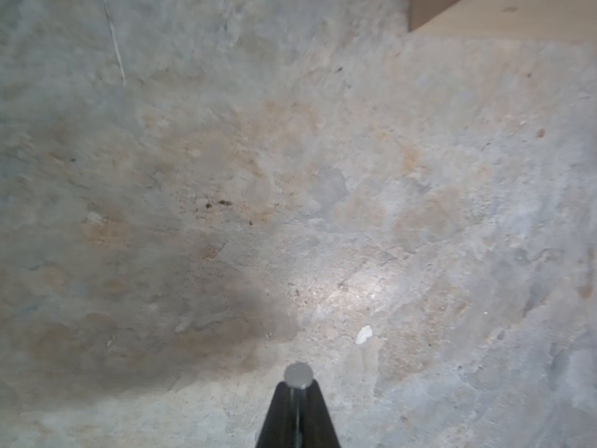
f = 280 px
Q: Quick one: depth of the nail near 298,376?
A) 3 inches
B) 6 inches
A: A
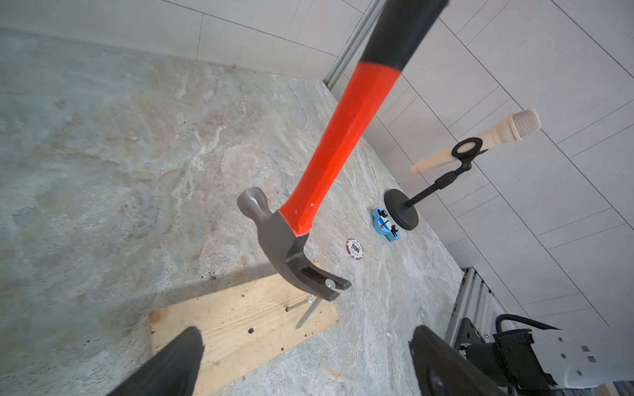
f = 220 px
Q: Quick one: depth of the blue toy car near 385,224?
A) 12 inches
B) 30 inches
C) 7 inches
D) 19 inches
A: D
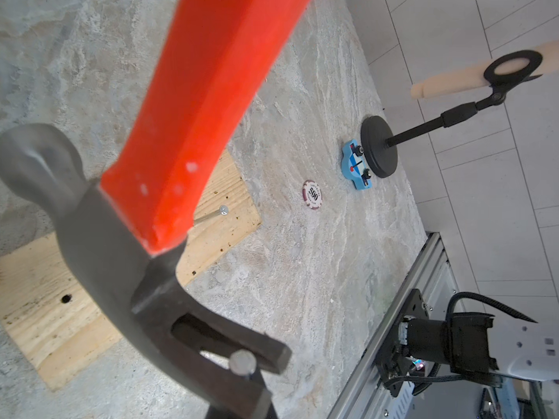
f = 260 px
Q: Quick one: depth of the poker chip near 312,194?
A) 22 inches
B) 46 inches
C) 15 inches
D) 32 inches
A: C
